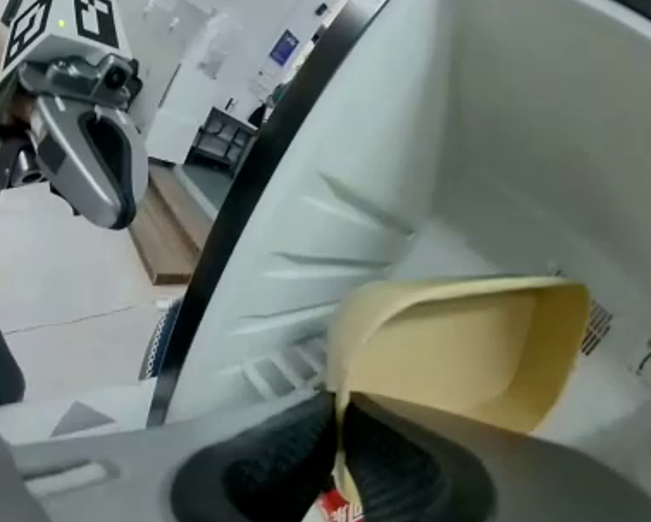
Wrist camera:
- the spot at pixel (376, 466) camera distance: 0.08 m.
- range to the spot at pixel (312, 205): 0.12 m.
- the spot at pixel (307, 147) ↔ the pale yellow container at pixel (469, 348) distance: 0.15 m.
